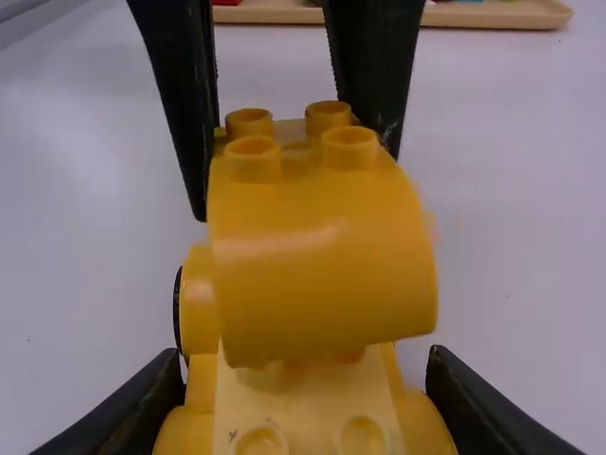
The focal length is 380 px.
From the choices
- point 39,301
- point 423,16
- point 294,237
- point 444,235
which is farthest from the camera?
point 423,16

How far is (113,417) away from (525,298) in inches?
5.09

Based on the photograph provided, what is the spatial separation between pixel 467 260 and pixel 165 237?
0.389ft

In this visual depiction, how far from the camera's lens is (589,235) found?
0.154 m

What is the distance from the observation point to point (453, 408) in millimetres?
63

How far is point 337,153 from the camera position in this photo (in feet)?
0.212

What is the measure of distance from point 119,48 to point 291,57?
0.147 m

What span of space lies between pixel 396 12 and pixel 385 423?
73mm

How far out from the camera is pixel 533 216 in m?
0.163

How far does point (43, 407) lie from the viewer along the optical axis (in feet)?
0.340

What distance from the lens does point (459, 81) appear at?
27.0cm

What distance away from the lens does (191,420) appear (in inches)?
2.67

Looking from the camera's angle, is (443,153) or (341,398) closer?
(341,398)

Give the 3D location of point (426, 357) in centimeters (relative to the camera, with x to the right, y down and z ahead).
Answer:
(3.8, 4.0, 11.5)

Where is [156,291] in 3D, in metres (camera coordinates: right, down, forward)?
(-0.051, 0.023, 0.133)

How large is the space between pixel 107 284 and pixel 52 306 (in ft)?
0.059

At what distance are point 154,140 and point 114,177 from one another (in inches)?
1.40

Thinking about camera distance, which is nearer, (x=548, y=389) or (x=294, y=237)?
(x=294, y=237)

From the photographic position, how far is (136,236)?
6.00 inches

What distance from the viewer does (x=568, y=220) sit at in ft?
0.528

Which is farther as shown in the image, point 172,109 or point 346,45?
point 346,45

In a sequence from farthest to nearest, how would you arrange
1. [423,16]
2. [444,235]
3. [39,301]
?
[423,16]
[444,235]
[39,301]

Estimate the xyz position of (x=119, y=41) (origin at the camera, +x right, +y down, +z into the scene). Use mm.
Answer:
(-162, -164, 333)
